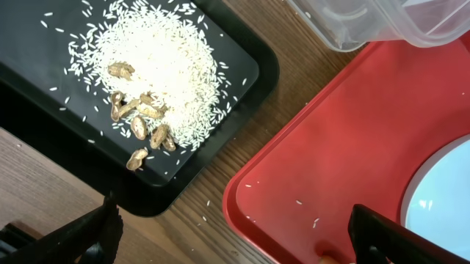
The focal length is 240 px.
Q1. Suppose you drive the end effector forward by 0.08 meters. Would you still come up short of the brown food scrap seen at 137,124? Return a boolean.
A1. True

Q2. Robot, how far forward along the tool axis is the black tray seen at 53,134 from your fingertips? Use a full sentence.
A2. The axial distance from the jaws to the black tray seen at 53,134 is 0.122 meters.

Q3. Sideways, where's the light blue bowl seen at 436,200 compared to the fingertips? Use a full sentence.
A3. The side offset from the fingertips to the light blue bowl works out to 0.230 meters right.

